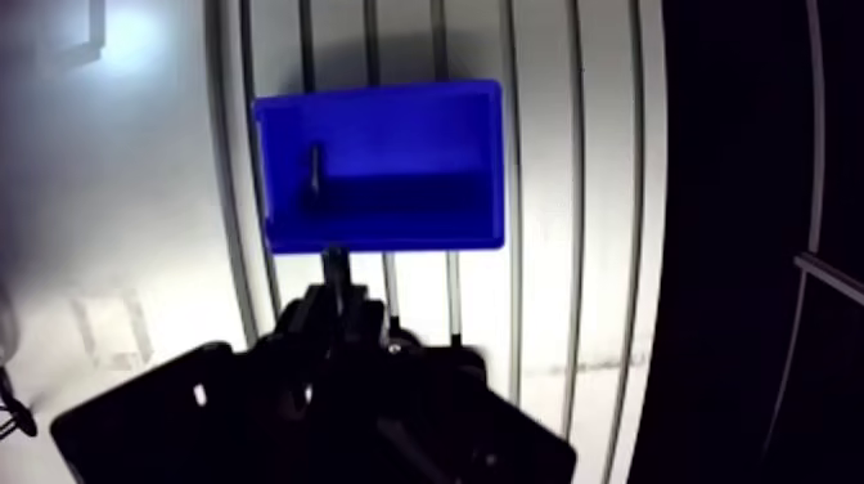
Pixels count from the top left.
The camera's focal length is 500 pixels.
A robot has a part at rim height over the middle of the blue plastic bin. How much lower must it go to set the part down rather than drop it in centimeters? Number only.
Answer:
7.0
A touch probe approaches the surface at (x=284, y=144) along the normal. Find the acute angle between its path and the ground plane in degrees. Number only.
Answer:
36
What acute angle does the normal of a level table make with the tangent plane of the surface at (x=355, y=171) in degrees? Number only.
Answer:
87
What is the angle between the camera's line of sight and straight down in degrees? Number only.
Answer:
16
